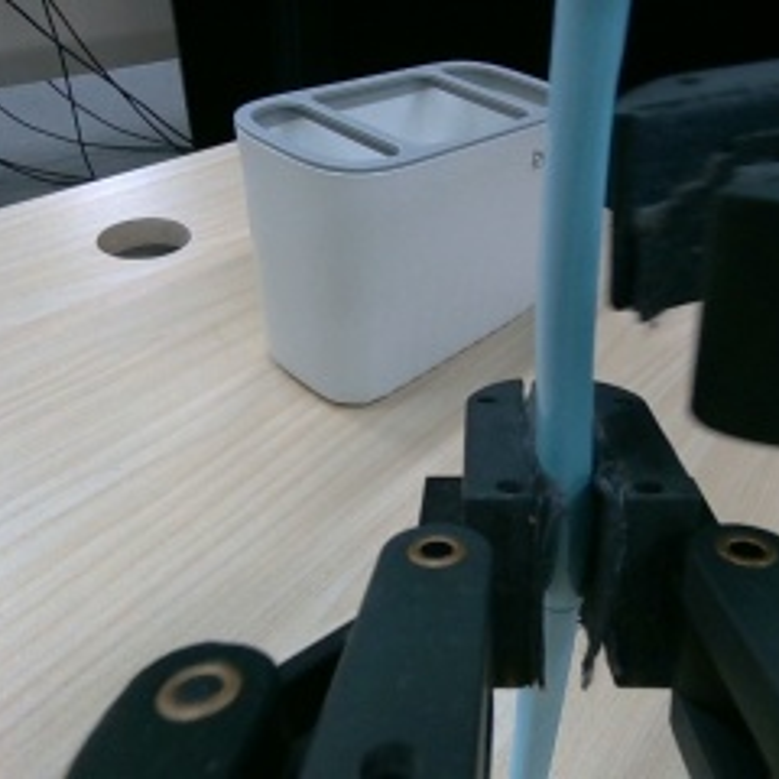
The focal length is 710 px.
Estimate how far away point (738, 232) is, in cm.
7.1
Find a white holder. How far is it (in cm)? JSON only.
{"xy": [394, 160], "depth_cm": 24.1}
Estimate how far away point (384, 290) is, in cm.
27.2
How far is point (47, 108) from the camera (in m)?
1.929
